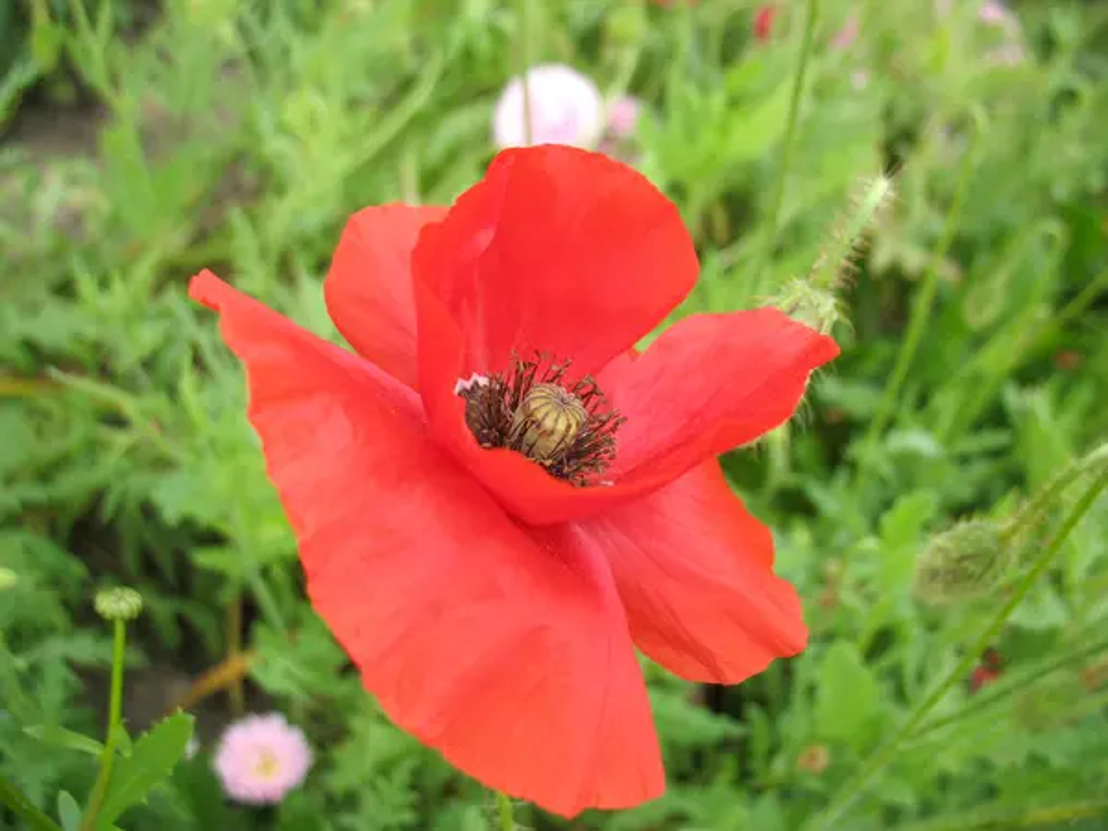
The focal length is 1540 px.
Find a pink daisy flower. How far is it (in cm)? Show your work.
Location: (551, 109)
Edges: (493, 117), (602, 102)
Apparent size = √((602 − 493)² + (117 − 102)²) = 110 px
True size ≈ 2.4 cm
Distance from the camera = focal length × true size / apparent size = 1540 × 2.4 / 110 = 33.6 cm
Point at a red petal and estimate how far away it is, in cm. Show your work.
Location: (444, 580)
Edges: (196, 277), (625, 806)
Apparent size = √((625 − 196)² + (806 − 277)²) = 681 px
True size ≈ 7.3 cm
Distance from the camera = focal length × true size / apparent size = 1540 × 7.3 / 681 = 16.5 cm
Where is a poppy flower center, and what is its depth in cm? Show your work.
Location: (543, 418)
Edges: (458, 381), (614, 449)
Apparent size = √((614 − 458)² + (449 − 381)²) = 170 px
True size ≈ 2.2 cm
Distance from the camera = focal length × true size / apparent size = 1540 × 2.2 / 170 = 19.9 cm
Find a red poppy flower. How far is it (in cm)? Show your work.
Location: (529, 468)
Edges: (462, 196), (606, 806)
Apparent size = √((606 − 462)² + (806 − 196)²) = 627 px
True size ≈ 7.3 cm
Distance from the camera = focal length × true size / apparent size = 1540 × 7.3 / 627 = 17.9 cm
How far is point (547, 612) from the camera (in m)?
0.170
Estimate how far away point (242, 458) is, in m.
0.256
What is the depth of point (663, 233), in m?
0.193
